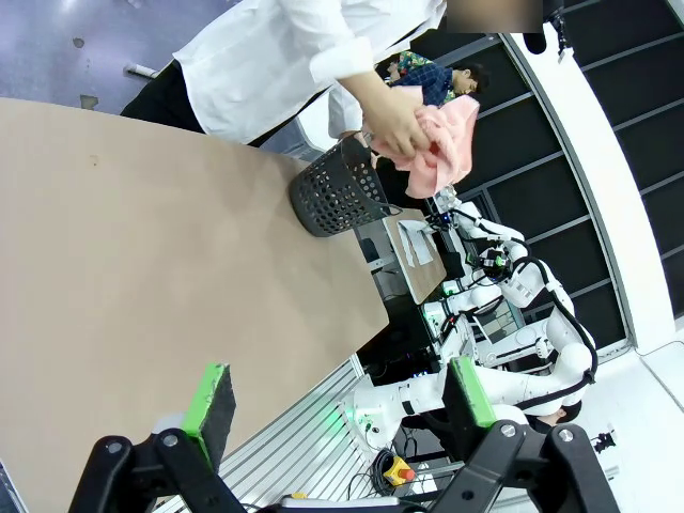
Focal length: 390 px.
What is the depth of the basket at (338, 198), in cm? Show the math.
True span: about 20.8 cm
Edge pixels: (323, 154), (349, 229)
Apparent span = sqrt((349 - 323)^2 + (229 - 154)^2) = 79 px
Distance = focal length * true span / apparent span = 390 * 20.8 / 79 = 102.7 cm
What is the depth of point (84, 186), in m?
0.468
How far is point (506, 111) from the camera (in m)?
4.077
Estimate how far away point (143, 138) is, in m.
0.605
